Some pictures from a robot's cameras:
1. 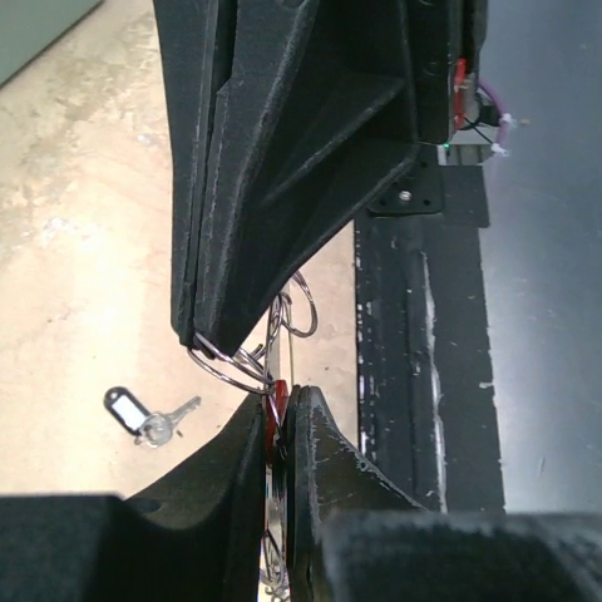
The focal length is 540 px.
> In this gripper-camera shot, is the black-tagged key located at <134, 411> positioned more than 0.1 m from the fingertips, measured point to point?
Yes.
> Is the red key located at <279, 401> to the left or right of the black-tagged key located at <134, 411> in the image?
right
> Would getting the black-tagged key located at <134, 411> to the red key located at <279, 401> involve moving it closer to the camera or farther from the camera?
closer
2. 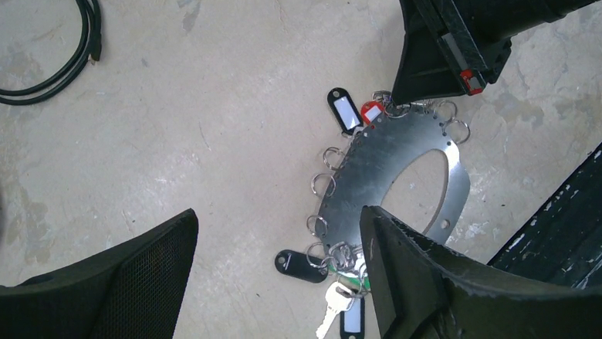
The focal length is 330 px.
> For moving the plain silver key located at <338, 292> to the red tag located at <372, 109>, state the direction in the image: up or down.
up
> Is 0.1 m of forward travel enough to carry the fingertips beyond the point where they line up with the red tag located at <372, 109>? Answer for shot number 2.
No.
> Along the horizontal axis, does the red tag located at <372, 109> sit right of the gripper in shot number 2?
Yes.
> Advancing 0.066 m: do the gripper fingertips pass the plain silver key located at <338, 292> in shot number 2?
Yes.
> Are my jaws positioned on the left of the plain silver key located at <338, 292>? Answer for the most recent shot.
Yes.
